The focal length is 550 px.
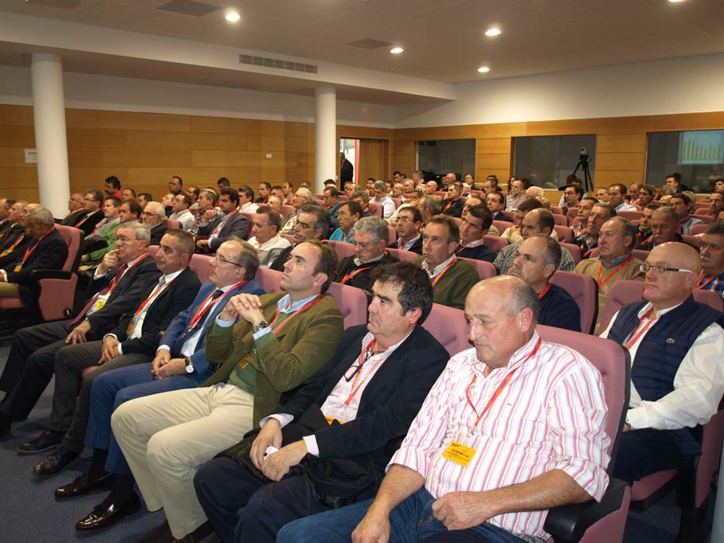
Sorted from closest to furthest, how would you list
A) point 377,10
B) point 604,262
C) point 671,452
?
1. point 671,452
2. point 604,262
3. point 377,10

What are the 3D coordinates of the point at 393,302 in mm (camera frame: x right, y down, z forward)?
(113, 111, 1978)

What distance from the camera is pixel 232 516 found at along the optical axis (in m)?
1.93

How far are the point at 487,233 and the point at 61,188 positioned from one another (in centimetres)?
695

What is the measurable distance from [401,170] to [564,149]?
4797mm

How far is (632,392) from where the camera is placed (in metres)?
2.09

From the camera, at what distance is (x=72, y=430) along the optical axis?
272 centimetres

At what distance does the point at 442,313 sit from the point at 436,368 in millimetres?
342

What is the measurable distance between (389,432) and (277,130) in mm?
12476

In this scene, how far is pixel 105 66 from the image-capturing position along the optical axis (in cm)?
953

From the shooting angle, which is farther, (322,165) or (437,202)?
(322,165)

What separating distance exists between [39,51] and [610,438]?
9.33 metres

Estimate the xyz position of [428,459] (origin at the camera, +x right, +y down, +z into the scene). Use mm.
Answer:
(208, 590, 1714)

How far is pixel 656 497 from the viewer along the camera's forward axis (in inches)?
78.7

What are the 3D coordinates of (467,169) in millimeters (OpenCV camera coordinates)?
(2811, -2733, 14586)

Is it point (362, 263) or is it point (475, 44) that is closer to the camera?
point (362, 263)

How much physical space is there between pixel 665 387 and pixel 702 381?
14 cm

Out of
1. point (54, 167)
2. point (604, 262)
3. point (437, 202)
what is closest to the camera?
point (604, 262)

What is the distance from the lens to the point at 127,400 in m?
2.51

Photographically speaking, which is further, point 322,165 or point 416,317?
point 322,165

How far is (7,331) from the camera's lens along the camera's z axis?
16.4 ft

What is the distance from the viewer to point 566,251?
3879mm

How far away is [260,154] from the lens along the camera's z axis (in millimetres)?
13211
